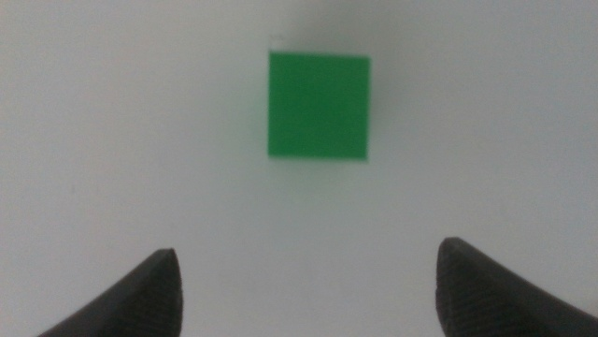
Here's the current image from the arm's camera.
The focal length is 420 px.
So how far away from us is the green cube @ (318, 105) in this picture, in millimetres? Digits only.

198

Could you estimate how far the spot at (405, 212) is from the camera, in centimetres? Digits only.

26.0

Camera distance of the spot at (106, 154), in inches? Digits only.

9.5

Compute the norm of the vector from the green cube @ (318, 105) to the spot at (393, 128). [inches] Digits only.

3.0

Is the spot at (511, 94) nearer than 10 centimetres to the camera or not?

No.

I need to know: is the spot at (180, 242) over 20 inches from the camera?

No.

